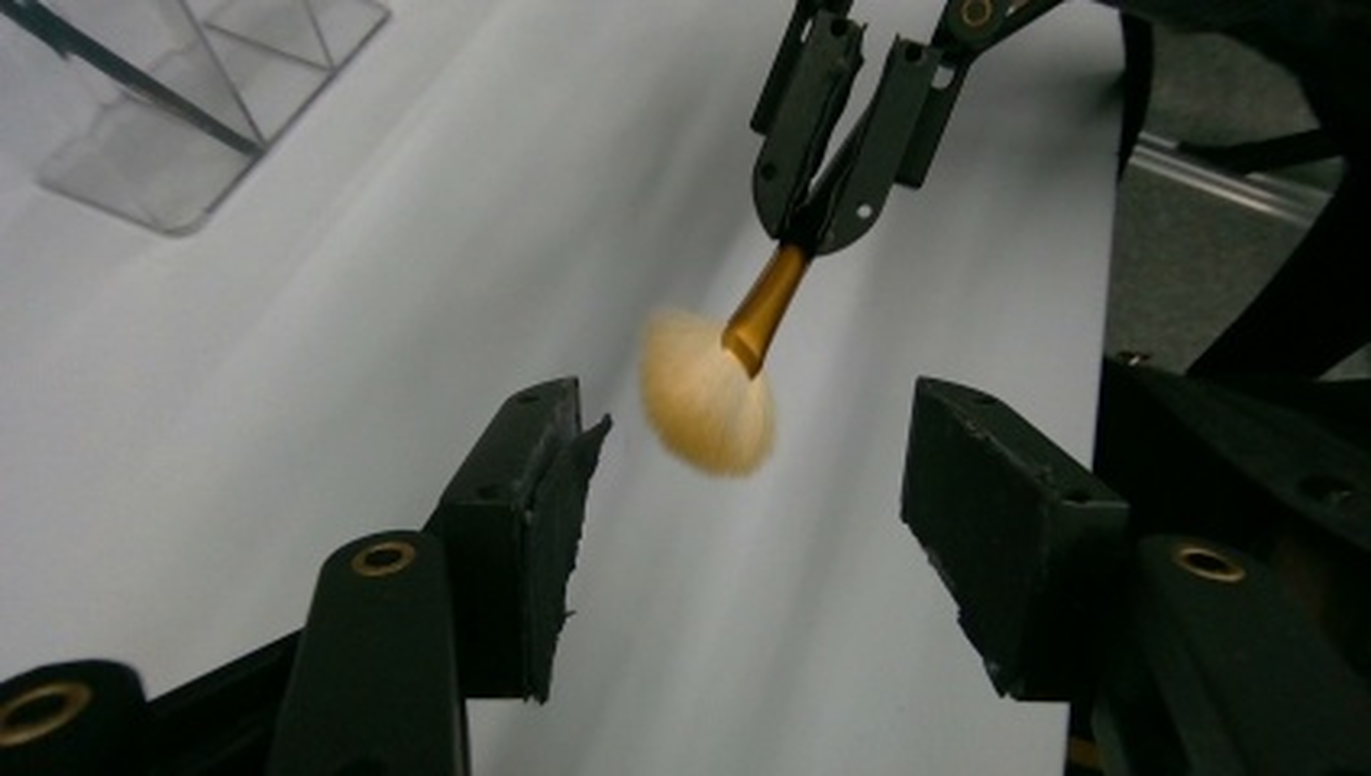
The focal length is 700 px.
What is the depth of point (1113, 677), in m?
0.066
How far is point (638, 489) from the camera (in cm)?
20.4
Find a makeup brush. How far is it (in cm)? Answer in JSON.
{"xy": [706, 392], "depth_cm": 10.3}
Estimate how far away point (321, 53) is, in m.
0.259
